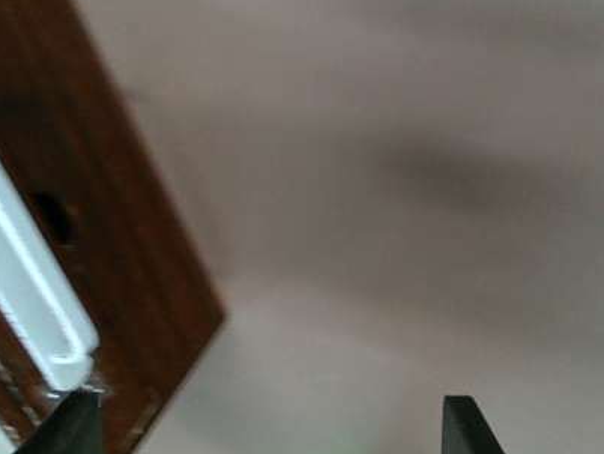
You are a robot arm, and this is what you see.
Prompt: In this picture, how far from the camera is point (329, 409)?
Response: 0.595 meters

Prompt: Measure the straight-line distance from point (308, 142) to point (167, 323).
Response: 0.191 meters

Prompt: I need to know: is point (325, 26) nearer the camera than point (239, 172) is? Yes or no?
Response: yes

Prompt: Roughly how far is point (239, 172) from point (329, 409) in the actual scene?
Response: 0.272 meters

Prompt: Please report the distance between the lens and point (114, 283).
Response: 0.440 meters

Prompt: Let me know the depth of point (167, 323).
Response: 0.484 meters

Prompt: I need the actual distance from point (325, 26) to point (226, 289), not the on-screen one.
Response: 0.271 meters

